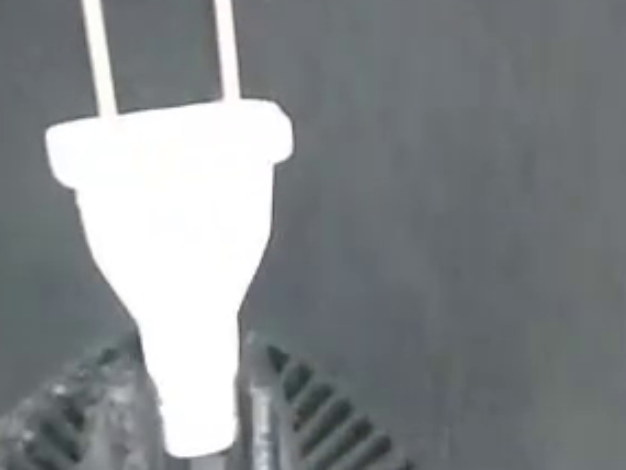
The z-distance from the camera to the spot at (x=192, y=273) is 4.6 in.
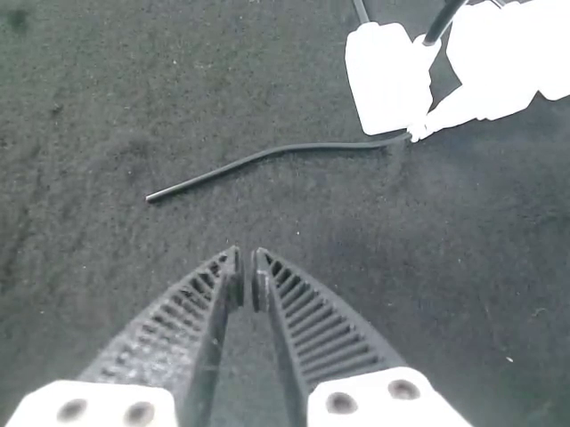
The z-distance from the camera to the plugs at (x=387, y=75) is 7.2 in.
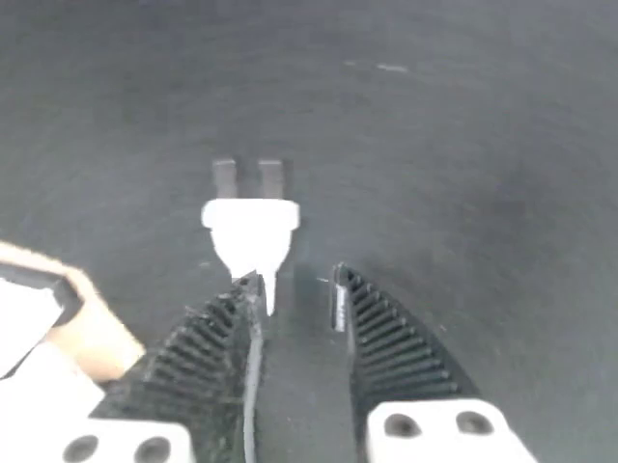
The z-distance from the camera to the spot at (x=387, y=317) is 4.1 in.
